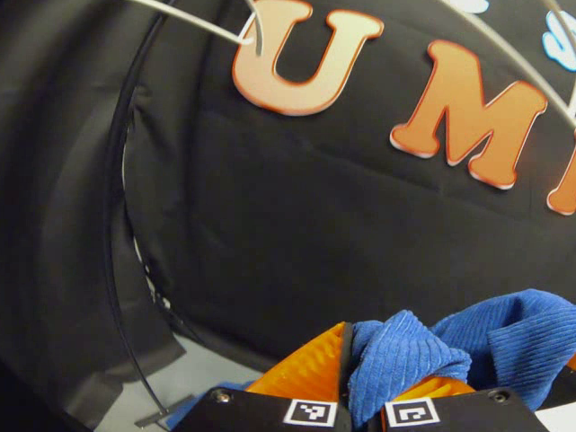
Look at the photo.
At what distance from the camera does pixel [442, 78] appear, in cm?
49.7 cm

what depth is pixel [406, 14] at
Report lengths in cm.
46.1 cm

So how far away from us is pixel [183, 180] in this picture, in cm?
74.6 cm

Can you tell me which is farther away, pixel [222, 49] or pixel [477, 46]?
Pixel [222, 49]

What distance is pixel [573, 275] from the camera at, in cm?
50.8 cm

